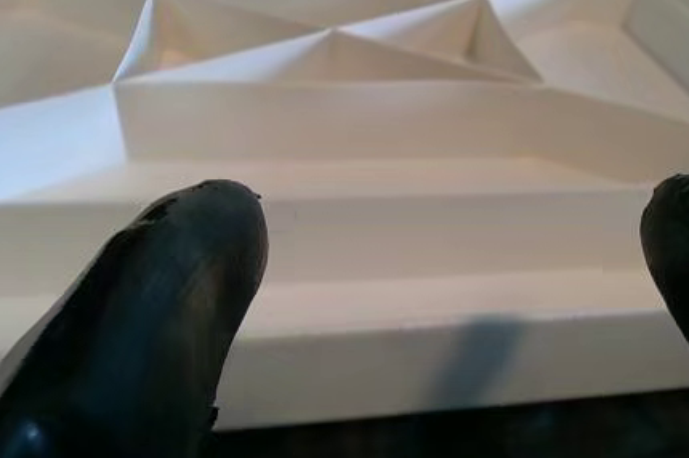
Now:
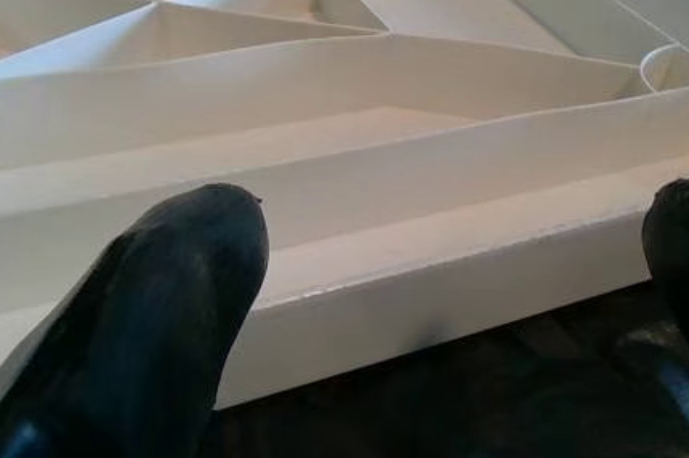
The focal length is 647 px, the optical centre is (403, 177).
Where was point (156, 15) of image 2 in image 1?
[328, 41]
